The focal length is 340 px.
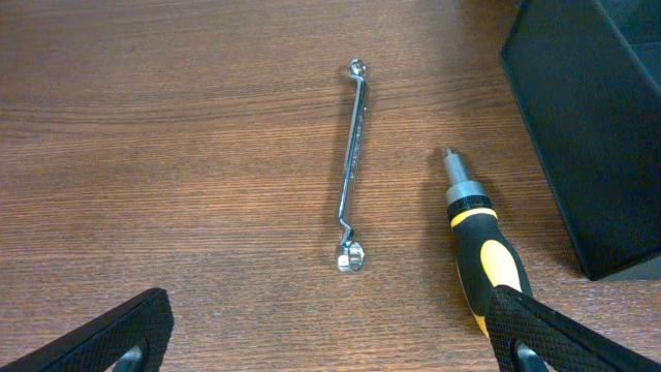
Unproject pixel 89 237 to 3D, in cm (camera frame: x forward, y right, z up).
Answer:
(21.5, -15.7, -3.3)

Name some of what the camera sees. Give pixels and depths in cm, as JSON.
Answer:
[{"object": "yellow-black screwdriver", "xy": [485, 262], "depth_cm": 16.0}, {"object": "silver wrench", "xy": [353, 166], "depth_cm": 22.4}]

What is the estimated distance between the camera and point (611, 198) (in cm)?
16.3

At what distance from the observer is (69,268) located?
8.11 inches

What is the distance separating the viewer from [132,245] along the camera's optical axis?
0.210 metres

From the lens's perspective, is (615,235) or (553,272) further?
(553,272)

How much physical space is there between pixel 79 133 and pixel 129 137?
0.147 feet

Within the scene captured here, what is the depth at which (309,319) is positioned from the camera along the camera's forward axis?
0.181 metres

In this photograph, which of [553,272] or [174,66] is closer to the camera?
[553,272]

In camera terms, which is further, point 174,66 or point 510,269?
point 174,66

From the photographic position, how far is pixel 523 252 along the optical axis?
18.9 centimetres

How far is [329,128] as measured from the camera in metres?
0.244

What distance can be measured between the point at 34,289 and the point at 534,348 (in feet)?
0.850

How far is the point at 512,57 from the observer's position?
0.257 m

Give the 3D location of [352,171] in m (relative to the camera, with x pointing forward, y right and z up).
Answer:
(0.222, 0.014, 0.010)

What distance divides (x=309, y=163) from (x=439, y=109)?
0.341 feet

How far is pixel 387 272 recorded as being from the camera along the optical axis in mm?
190

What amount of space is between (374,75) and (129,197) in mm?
201
